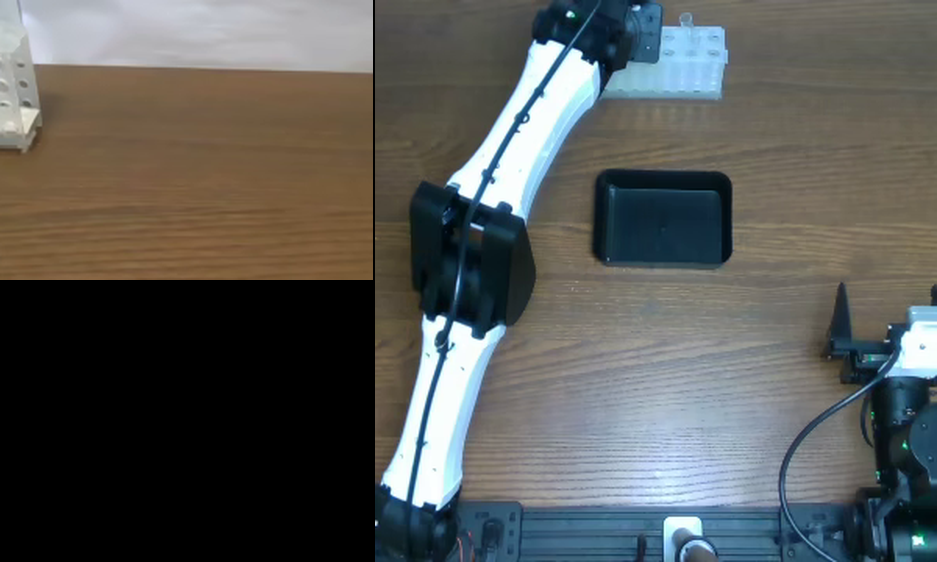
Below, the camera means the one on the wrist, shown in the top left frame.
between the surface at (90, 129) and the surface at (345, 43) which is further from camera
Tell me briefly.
The surface at (345, 43), it's more distant.

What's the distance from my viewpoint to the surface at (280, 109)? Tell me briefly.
I'd say 21.5 inches.

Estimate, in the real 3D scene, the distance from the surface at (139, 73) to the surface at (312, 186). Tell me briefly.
Roughly 10.5 inches.

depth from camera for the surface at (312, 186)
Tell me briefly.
I'd estimate 17.0 inches.

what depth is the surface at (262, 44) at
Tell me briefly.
Approximately 24.3 inches.

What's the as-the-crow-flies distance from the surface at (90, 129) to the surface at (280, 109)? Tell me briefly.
Looks like 7.3 inches.

